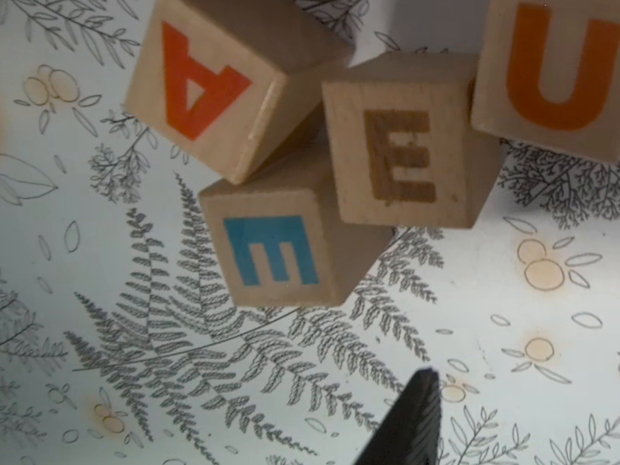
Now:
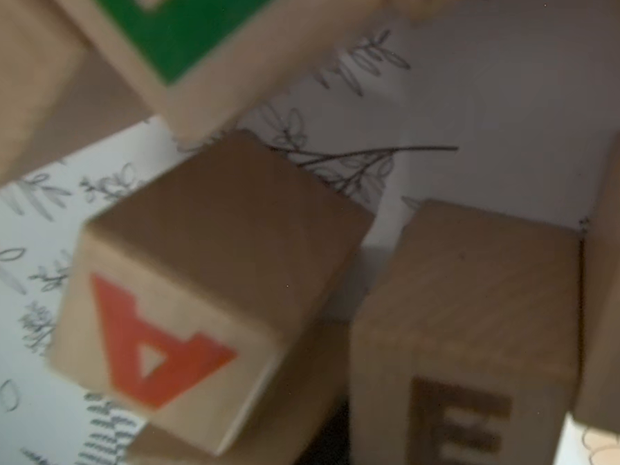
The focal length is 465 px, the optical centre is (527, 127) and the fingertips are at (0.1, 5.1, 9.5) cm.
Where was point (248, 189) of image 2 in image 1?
[265, 8]
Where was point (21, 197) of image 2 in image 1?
[104, 49]
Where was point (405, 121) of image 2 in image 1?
out of view
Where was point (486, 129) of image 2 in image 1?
out of view
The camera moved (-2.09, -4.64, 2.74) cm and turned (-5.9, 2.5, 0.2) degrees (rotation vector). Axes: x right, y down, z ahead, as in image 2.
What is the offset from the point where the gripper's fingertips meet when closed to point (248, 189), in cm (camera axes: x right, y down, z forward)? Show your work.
Same point in image 1: (265, 8)
Lens distortion: small
Corrected for the turn = (265, 8) rotated by (5.9, -2.5, -0.2) degrees = (228, -48)
Parallax in y = -48 - 189 = -237 px
Pixels from centre = -48 - 127 = -175 px
Depth = (focal length * move down - pixels from centre * move ahead) / parallax = (465 * (-4.64) - (-175) * 2.74) / (-237) = (-2157.6 - (-479.5)) / (-237) = -1678.1 / (-237) = 7.1 cm
Right of the camera = (x - centre x) * depth / focal length = (248 - 527) * 7.1 / 465 = -4.3 cm
Down from the camera = (y - centre y) * depth / focal length = (189 - 127) * 7.1 / 465 = 0.9 cm
Offset = (right, down, depth) - fingertips = (-4.3, 0.9, 7.1) - (0.1, 5.1, 9.5) = (-4.4, -4.2, -2.4) cm
Is that point where the fingertips would close? no
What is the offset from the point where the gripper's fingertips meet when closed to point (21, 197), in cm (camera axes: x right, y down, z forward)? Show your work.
Same point in image 1: (104, 49)
Lens distortion: small
Corrected for the turn = (104, 49) rotated by (5.9, -2.5, -0.2) degrees = (54, -4)
Parallax in y = -4 - 197 = -201 px
Pixels from centre = -4 - 127 = -131 px
Depth = (focal length * move down - pixels from centre * move ahead) / parallax = (465 * (-4.64) - (-131) * 2.74) / (-201) = (-2157.6 - (-358.94)) / (-201) = -1798.66 / (-201) = 8.9 cm
Right of the camera = (x - centre x) * depth / focal length = (21 - 527) * 8.9 / 465 = -9.7 cm
Down from the camera = (y - centre y) * depth / focal length = (197 - 127) * 8.9 / 465 = 1.3 cm
Offset = (right, down, depth) - fingertips = (-9.7, 1.3, 8.9) - (0.1, 5.1, 9.5) = (-9.8, -3.8, -0.6) cm
Is that point where the fingertips would close? no
